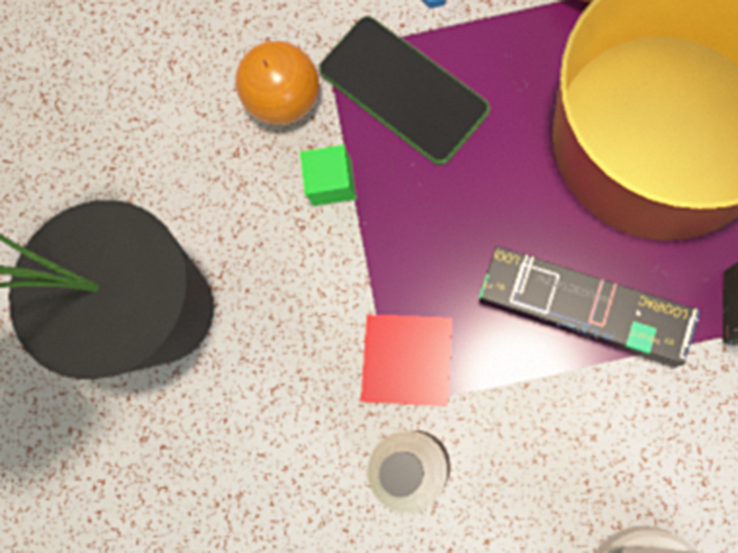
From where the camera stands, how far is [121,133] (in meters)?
0.760

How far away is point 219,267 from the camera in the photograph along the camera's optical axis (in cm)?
72.0

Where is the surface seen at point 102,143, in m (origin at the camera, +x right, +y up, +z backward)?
(-0.252, 0.127, -0.761)

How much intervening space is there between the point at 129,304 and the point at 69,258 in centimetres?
6.2

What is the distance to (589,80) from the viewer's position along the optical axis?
0.696m

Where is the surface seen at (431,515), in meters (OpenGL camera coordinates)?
(0.052, -0.197, -0.653)

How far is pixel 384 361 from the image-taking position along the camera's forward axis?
0.677m

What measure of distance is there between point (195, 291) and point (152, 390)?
0.429ft

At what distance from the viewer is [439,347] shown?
0.672 m

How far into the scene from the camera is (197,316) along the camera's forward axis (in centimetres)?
64.7

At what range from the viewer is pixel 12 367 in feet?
2.398

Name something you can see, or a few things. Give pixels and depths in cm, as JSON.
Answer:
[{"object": "box", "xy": [589, 308], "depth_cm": 62.6}, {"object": "bottle", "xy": [409, 470], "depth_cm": 53.8}]

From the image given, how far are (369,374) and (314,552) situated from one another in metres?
0.151

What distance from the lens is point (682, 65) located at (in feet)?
2.249
